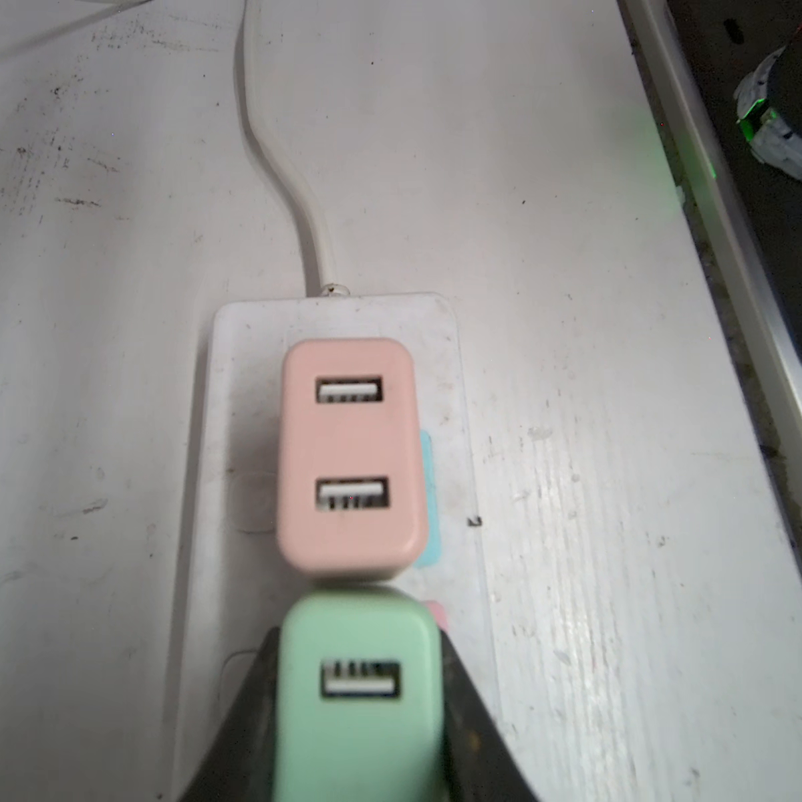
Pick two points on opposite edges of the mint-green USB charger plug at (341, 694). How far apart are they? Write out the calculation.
True size ≈ 2.5 cm
Endpoints: (277, 694), (442, 694)
Size in pixels = 442 - 277 = 165 px
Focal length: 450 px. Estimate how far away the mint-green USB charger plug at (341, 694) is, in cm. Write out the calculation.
Distance from the camera = focal length · true size / size in pixels = 450 · 2.5 / 165 = 6.8 cm
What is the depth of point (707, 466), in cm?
15.2
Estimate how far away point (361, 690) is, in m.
0.07
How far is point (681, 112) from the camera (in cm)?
20.3
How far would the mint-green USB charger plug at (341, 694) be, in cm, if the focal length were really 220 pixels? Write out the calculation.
Distance from the camera = focal length · true size / size in pixels = 220 · 2.5 / 165 = 3.3 cm
